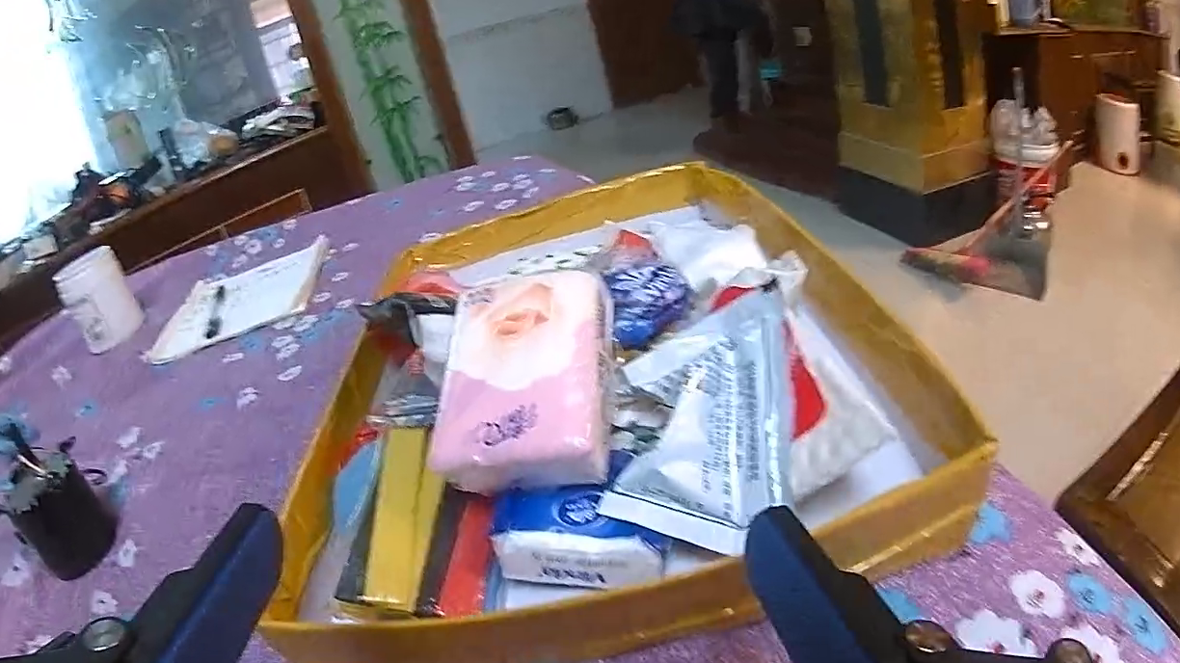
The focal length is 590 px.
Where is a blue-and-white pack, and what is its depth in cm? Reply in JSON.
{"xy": [580, 538], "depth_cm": 17.4}
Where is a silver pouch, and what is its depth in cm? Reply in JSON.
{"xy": [715, 437], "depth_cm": 17.3}
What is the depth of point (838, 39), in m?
1.696
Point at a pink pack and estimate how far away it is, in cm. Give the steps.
Pixel: (522, 388)
Opposite edges: (442, 380), (609, 383)
Apparent size = sqrt((609 - 442)^2 + (383 - 380)^2) = 167 px
True size ≈ 5.7 cm
Distance from the camera = focal length * true size / apparent size = 590 * 5.7 / 167 = 20.1 cm
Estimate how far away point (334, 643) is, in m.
0.159
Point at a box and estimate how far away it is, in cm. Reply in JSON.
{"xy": [947, 475], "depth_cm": 12.4}
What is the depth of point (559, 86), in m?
4.538
